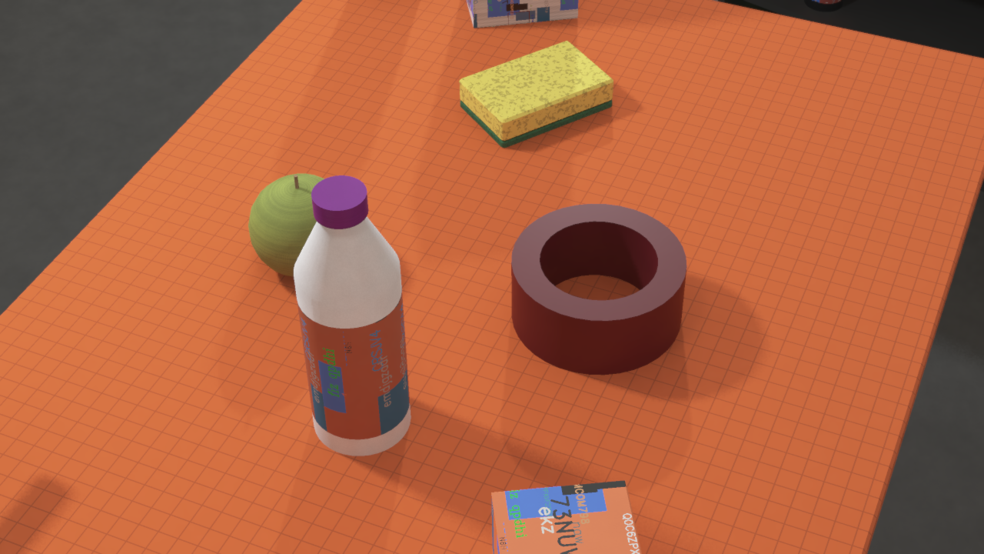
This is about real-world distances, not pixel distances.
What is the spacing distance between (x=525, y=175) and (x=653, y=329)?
20.9cm

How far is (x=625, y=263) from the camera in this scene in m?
1.024

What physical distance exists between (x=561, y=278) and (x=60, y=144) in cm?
161.5

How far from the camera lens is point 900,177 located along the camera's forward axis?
3.652 feet

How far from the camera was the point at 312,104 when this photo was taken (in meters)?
1.188

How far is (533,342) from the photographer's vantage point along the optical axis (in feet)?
3.210

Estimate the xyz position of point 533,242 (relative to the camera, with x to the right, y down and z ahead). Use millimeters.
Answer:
(27, -22, 992)

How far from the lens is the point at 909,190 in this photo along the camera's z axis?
1.102 meters

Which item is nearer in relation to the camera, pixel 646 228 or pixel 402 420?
pixel 402 420

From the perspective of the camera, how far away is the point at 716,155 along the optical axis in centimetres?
113.5

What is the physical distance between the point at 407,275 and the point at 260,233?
0.346 feet

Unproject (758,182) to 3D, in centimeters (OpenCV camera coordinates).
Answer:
(19.4, -6.9, 111.1)

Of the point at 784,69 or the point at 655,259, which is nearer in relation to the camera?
the point at 655,259

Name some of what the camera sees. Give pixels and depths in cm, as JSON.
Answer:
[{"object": "sponge", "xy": [536, 94], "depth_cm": 115.0}, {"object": "bottle", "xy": [352, 324], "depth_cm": 84.8}]

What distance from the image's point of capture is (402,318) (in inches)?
34.62

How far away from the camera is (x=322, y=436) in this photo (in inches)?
36.46

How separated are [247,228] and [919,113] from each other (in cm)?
51.7
